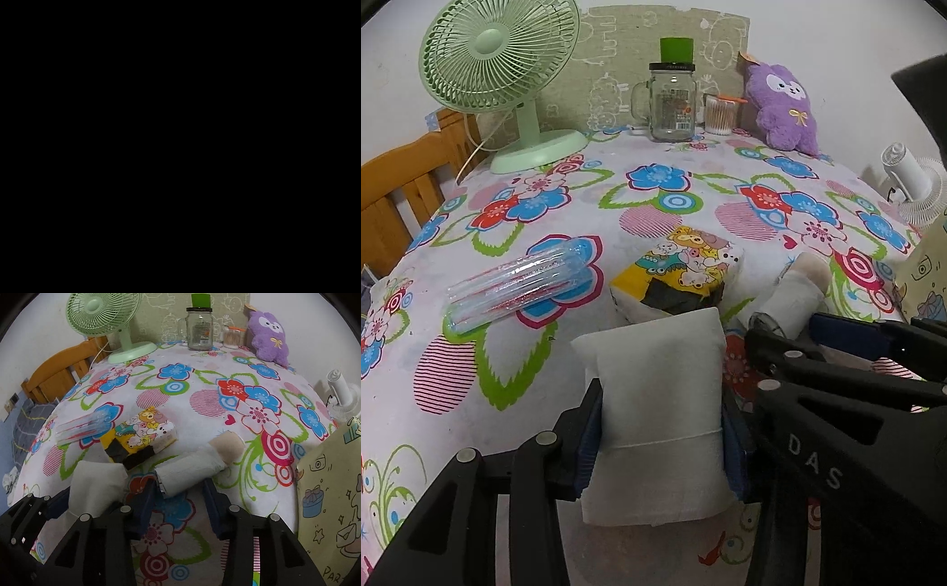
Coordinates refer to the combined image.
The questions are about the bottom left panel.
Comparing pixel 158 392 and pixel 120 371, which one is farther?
pixel 120 371

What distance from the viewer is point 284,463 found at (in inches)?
5.00

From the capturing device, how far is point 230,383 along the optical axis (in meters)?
0.217

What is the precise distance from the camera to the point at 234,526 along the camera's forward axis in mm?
64

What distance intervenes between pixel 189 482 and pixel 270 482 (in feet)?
0.281

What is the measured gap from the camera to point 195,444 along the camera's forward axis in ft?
0.496

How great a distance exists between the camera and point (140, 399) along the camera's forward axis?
204 mm

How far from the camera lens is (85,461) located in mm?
108

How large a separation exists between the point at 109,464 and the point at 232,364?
317 millimetres

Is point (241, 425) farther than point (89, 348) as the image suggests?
No

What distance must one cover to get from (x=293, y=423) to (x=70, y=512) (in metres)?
0.304

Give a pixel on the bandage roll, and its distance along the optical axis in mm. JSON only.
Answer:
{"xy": [192, 471], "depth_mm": 113}

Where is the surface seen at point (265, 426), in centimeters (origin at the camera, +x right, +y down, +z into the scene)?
(11.5, -2.8, 15.8)

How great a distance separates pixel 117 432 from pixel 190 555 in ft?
0.454

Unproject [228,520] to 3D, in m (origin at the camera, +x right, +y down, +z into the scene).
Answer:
(0.029, 0.043, 0.070)

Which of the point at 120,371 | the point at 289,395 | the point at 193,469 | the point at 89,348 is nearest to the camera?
the point at 193,469

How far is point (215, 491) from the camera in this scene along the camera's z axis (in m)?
0.096

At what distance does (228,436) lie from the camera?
13.3cm
